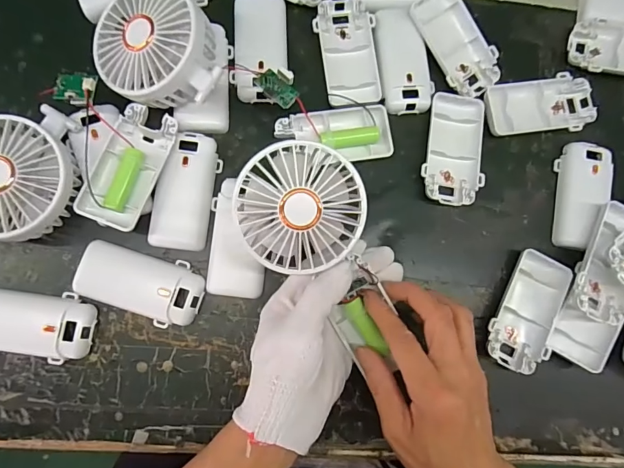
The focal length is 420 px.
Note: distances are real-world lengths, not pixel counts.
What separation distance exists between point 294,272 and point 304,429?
0.329 feet

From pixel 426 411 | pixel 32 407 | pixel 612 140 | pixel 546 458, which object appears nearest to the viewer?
pixel 426 411

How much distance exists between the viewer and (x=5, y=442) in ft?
1.00

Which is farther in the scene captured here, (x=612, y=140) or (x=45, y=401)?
(x=612, y=140)

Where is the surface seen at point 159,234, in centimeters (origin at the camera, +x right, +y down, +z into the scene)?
(-11.9, 0.0, 32.7)

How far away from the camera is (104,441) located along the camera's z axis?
31.4 centimetres

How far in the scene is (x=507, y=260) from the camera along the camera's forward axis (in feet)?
1.19

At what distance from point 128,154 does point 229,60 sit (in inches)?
4.73

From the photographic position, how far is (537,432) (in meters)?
0.34

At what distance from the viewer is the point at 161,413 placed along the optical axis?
31.8 centimetres

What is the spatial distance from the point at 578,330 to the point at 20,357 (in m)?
0.44

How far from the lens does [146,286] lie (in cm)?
32.7

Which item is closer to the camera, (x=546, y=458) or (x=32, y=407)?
(x=32, y=407)

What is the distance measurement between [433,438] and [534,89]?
0.30 meters

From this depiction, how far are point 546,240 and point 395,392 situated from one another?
200 mm

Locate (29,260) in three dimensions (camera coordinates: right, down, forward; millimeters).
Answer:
(-219, 20, 325)

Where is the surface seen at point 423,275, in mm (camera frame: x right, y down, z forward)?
(92, 34, 348)

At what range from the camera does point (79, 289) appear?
12.46 inches

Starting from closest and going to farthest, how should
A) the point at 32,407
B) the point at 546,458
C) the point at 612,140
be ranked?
the point at 32,407 → the point at 546,458 → the point at 612,140

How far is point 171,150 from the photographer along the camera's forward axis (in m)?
0.32

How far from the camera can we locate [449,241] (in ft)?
1.17

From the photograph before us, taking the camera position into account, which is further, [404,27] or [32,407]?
[404,27]

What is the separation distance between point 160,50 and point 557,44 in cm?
35.4
